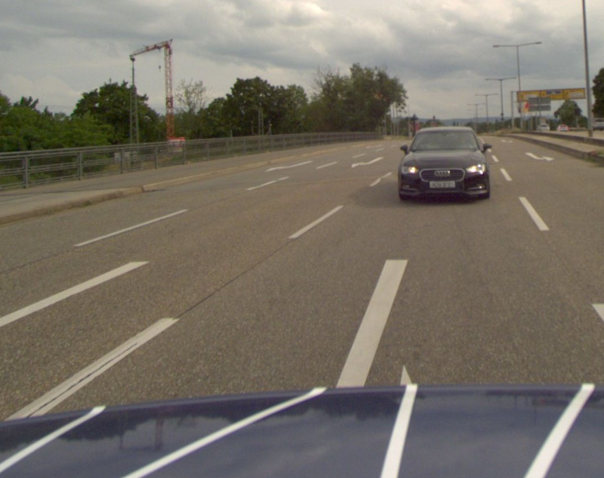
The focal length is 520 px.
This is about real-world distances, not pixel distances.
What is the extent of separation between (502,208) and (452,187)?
99 cm

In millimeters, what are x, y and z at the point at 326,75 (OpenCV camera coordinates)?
(3389, -21606, 68281)

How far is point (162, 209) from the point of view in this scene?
493 inches

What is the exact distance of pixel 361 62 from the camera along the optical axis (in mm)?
66642

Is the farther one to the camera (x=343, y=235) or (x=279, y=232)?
(x=279, y=232)

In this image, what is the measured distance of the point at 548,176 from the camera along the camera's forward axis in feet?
42.5

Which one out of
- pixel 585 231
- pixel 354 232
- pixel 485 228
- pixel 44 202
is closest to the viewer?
pixel 585 231

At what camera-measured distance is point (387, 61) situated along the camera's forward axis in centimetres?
6515

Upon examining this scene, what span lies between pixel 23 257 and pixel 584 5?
24.0 meters

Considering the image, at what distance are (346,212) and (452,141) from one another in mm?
4179

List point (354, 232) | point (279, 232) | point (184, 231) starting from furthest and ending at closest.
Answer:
1. point (184, 231)
2. point (279, 232)
3. point (354, 232)

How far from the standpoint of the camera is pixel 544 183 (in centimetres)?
1175

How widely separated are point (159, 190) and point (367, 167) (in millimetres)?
7191

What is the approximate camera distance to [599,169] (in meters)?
13.9

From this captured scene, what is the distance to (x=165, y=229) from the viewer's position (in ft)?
32.8

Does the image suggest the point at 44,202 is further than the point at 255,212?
Yes

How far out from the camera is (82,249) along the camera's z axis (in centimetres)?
901

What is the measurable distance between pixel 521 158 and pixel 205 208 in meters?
12.5

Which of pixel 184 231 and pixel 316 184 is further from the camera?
pixel 316 184

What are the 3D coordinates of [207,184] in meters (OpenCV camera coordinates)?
(-2.81, -1.78, 17.51)

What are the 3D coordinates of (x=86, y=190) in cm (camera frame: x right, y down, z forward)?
(-582, -149, 1633)

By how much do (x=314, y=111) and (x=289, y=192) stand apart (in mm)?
66708

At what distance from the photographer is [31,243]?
10.0m
